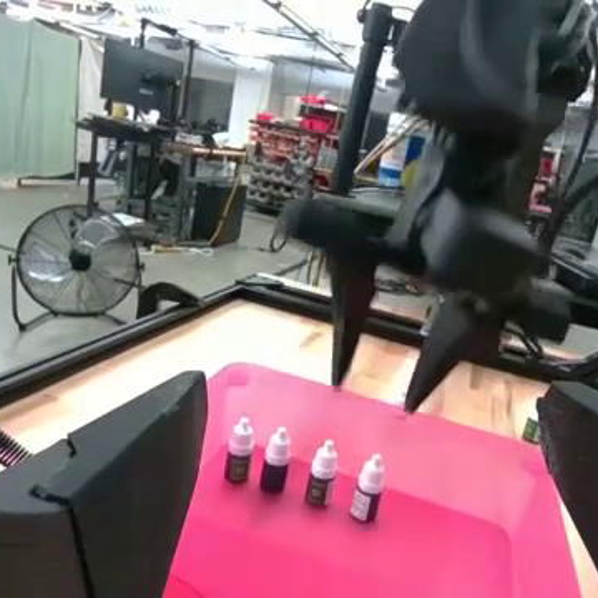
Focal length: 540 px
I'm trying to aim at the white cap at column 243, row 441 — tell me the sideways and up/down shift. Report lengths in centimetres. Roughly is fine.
left: 8 cm, down: 19 cm
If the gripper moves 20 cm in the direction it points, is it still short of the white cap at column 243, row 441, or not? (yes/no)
yes
